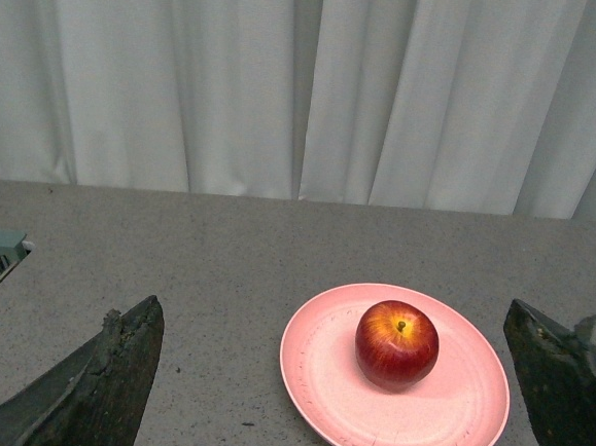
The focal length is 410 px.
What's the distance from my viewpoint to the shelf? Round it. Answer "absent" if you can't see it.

absent

Estimate the distance from the camera to the apple. Roughly is fine. Answer "absent" if you can't see it.

373 mm

